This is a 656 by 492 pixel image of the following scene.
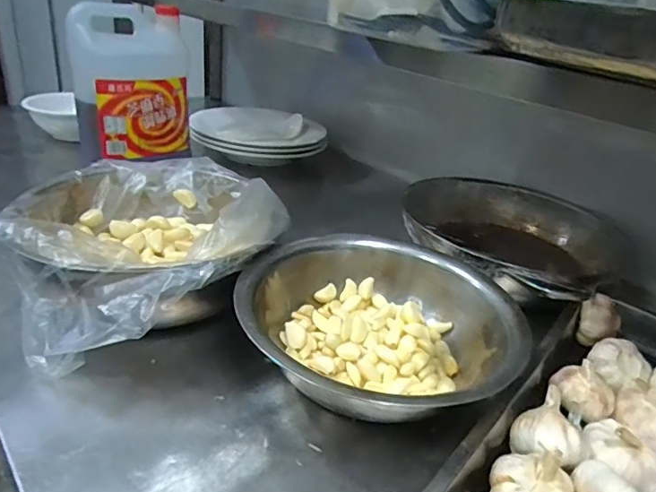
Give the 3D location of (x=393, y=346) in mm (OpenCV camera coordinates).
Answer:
(70, 106, 526)

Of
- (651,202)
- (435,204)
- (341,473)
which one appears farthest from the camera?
(651,202)

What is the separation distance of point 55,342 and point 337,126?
101.0cm

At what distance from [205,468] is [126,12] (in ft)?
2.394

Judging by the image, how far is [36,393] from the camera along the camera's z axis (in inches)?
18.09

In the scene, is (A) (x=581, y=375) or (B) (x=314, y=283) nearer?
(A) (x=581, y=375)

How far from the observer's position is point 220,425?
1.454ft

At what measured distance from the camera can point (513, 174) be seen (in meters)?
1.104

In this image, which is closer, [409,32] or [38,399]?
[38,399]

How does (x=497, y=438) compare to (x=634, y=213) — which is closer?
(x=497, y=438)

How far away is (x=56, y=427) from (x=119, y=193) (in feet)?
1.047

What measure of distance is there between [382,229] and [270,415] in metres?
0.822

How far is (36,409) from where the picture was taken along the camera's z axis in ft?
1.470

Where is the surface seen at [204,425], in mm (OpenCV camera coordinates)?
(-108, 158, 441)

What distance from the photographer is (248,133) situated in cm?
115.5

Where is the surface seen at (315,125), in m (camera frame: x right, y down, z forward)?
(-0.028, -0.277, 1.155)

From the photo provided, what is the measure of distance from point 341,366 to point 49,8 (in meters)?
1.867

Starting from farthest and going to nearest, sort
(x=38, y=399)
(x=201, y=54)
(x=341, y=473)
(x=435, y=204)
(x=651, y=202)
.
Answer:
(x=201, y=54) → (x=651, y=202) → (x=435, y=204) → (x=38, y=399) → (x=341, y=473)

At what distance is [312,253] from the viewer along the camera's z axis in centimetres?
60.0

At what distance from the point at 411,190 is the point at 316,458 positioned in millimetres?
473

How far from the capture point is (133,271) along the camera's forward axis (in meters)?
0.462

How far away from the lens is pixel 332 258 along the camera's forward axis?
2.025ft

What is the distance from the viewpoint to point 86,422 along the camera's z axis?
43.7cm
